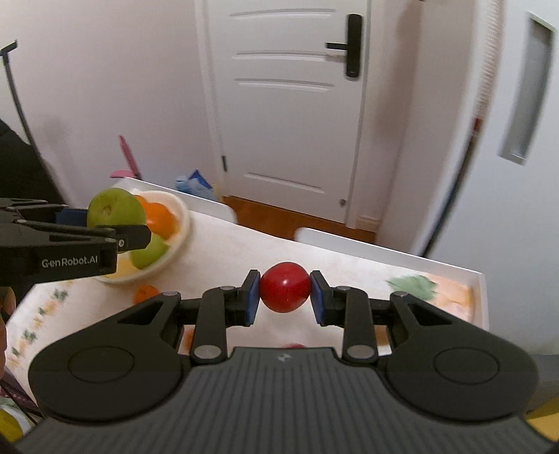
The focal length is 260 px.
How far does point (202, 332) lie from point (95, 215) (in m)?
0.156

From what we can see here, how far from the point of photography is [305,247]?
1.209 ft

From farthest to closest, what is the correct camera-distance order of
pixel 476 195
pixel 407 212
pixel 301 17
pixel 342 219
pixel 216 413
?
pixel 342 219 > pixel 301 17 > pixel 407 212 > pixel 476 195 > pixel 216 413

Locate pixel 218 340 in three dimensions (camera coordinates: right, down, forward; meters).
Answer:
(-0.018, 0.033, 0.063)

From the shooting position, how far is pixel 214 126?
1.377 metres

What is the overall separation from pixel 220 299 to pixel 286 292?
0.139ft

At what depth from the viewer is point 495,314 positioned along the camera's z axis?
0.412 metres

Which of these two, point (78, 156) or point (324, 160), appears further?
point (324, 160)

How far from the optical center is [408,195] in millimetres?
592

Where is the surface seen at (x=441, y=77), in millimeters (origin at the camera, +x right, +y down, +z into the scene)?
(275, -243, 346)

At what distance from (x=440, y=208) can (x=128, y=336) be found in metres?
0.390

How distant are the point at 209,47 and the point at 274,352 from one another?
4.573 feet

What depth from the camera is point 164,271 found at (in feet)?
1.123

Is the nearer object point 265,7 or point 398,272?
point 398,272

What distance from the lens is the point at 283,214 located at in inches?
61.97

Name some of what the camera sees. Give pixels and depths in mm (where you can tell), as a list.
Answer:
- small orange (144, 292)
- green fruit (147, 251)
- small red tomato (284, 287): 124 mm
- table (226, 251): 370 mm

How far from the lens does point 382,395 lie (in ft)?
0.135

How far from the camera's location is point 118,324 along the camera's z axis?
61 millimetres
